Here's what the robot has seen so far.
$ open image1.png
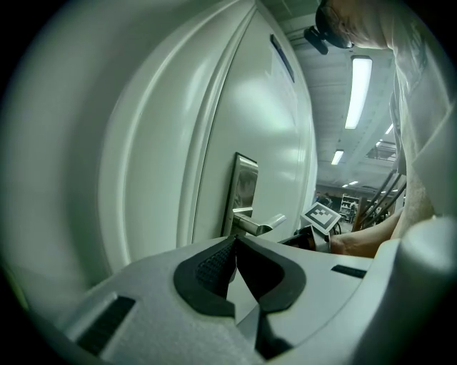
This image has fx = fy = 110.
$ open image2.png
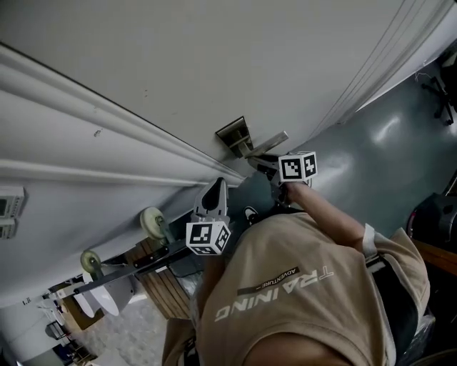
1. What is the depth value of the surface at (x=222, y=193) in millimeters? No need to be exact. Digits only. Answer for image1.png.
182
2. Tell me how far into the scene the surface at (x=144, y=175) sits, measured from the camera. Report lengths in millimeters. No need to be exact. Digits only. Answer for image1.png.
81
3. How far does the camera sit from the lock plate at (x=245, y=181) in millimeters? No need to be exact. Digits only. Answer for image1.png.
205
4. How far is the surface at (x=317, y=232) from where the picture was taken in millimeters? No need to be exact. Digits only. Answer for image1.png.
151
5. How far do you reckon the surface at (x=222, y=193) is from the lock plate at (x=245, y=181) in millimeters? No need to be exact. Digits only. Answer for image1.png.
54
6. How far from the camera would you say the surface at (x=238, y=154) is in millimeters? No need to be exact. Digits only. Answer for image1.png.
194
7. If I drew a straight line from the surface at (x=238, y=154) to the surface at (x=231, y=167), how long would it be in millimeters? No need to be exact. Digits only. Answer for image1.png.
29
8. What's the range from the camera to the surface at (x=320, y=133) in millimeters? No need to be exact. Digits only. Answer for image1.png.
1783
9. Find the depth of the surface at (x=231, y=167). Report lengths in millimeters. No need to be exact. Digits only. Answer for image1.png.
189
